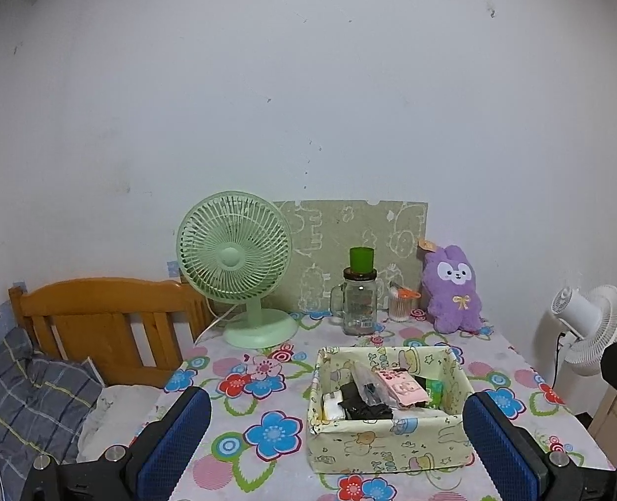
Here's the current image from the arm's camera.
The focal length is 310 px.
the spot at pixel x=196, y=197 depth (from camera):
73.5 cm
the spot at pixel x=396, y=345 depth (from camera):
58.9 cm
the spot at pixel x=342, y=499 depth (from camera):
25.3 cm
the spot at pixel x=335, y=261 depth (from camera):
76.0 cm
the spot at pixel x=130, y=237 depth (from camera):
76.0 cm
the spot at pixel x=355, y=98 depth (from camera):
67.1 cm
